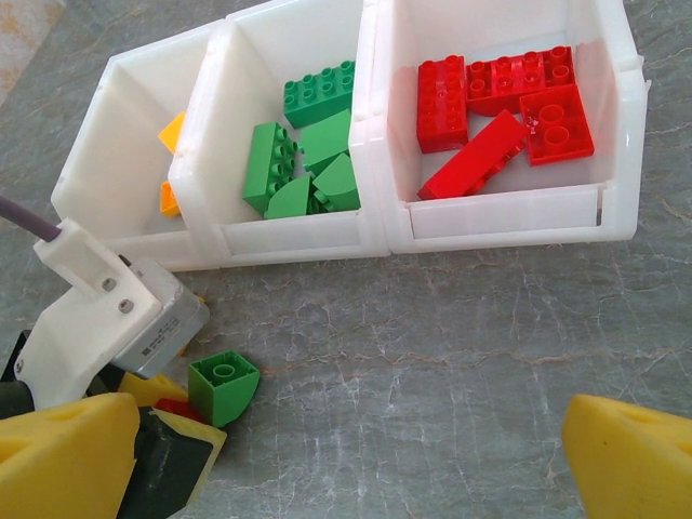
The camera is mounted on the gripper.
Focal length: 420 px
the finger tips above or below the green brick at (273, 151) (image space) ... below
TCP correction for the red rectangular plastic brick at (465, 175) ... right 6.3 centimetres and up 1.0 centimetres
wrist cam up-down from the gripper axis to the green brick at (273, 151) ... up 0.8 centimetres
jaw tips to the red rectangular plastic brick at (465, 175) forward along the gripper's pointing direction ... 16.1 centimetres
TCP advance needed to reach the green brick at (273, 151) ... 23.3 centimetres
